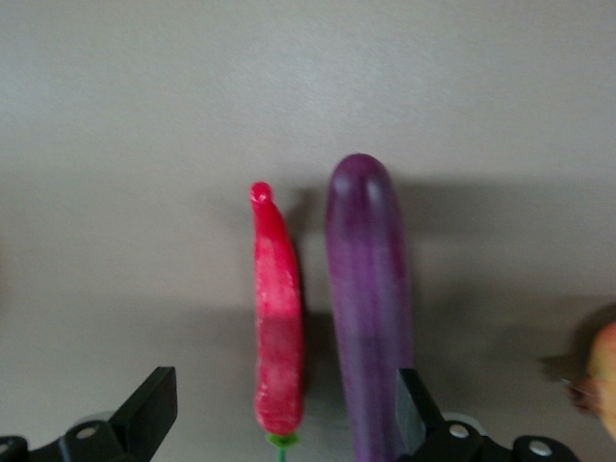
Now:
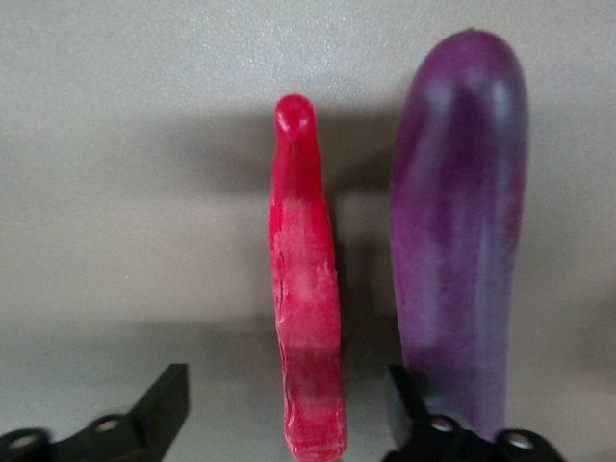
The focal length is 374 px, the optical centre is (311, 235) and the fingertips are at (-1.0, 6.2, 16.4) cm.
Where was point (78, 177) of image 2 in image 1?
[142, 213]
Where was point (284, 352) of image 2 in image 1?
[259, 345]
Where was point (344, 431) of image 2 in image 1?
[297, 409]
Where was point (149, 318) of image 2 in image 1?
[175, 310]
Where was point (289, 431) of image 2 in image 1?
[258, 404]
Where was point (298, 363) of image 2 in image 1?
[268, 353]
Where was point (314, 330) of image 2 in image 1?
[280, 330]
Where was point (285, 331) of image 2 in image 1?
[261, 330]
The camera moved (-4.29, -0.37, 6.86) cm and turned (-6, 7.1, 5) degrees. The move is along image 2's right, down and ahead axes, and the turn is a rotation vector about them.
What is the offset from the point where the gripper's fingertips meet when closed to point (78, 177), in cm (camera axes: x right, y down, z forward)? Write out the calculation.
Same point in image 1: (142, 213)
Lens distortion: small
Without the rotation = (142, 213) rotated by (6, -7.1, -5) degrees = (77, 189)
Disparity in y = 189 − 177 = 12 px
Pixels from centre = 189 − 235 = -46 px
Depth = (focal length × move down − pixels from centre × move ahead) ÷ disparity = (374 × (-0.37) − (-46) × 6.86) ÷ 12 = (-138.38 − (-315.56)) ÷ 12 = 177.18 ÷ 12 = 14.8 cm
Right of the camera = (x − centre x) × depth ÷ focal length = (78 − 311) × 14.8 ÷ 374 = -9.2 cm
Down from the camera = (y − centre y) × depth ÷ focal length = (177 − 235) × 14.8 ÷ 374 = -2.3 cm
From the fingertips = (right, down, depth) − fingertips = (-9.2, -2.3, 14.8) − (-1.0, 6.2, 16.4) = (-8.2, -8.5, -1.6) cm
Is that point where the fingertips would close? no
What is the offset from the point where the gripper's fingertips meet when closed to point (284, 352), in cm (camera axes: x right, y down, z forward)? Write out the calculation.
Same point in image 1: (259, 345)
Lens distortion: small
Without the rotation = (259, 345) rotated by (6, -7.1, -5) degrees = (221, 312)
Disparity in x = 221 − 284 = -63 px
Pixels from centre = 221 − 311 = -90 px
Depth = (focal length × move right − pixels from centre × move ahead) ÷ disparity = (374 × (-4.29) − (-90) × 6.86) ÷ (-63) = (-1604.46 − (-617.4)) ÷ (-63) = -987.06 ÷ (-63) = 15.7 cm
Right of the camera = (x − centre x) × depth ÷ focal length = (284 − 311) × 15.7 ÷ 374 = -1.1 cm
Down from the camera = (y − centre y) × depth ÷ focal length = (352 − 235) × 15.7 ÷ 374 = 4.9 cm
From the fingertips = (right, down, depth) − fingertips = (-1.1, 4.9, 15.7) − (-1.0, 6.2, 16.4) = (-0.1, -1.3, -0.7) cm
Is that point where the fingertips would close? maybe
